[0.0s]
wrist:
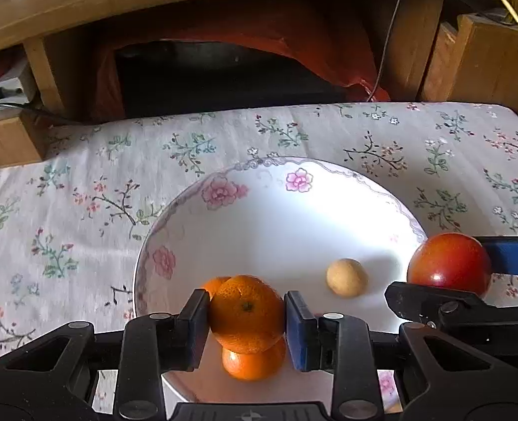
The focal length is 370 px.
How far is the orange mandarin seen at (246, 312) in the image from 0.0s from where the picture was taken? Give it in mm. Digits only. 131
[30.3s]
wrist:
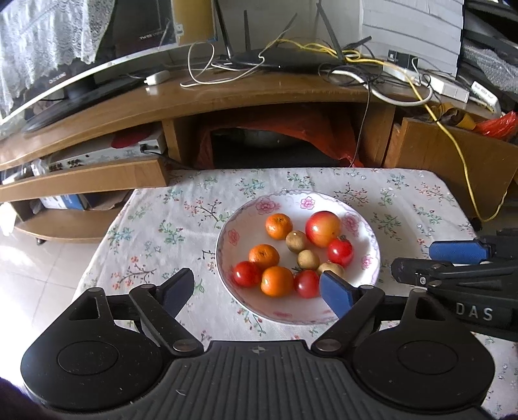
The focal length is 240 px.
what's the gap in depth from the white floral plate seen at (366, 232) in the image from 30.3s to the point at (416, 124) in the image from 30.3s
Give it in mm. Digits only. 58
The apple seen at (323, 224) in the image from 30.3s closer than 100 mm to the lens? No.
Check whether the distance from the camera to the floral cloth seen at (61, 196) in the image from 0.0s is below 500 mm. Yes.
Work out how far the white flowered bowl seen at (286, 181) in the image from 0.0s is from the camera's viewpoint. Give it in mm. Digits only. 256
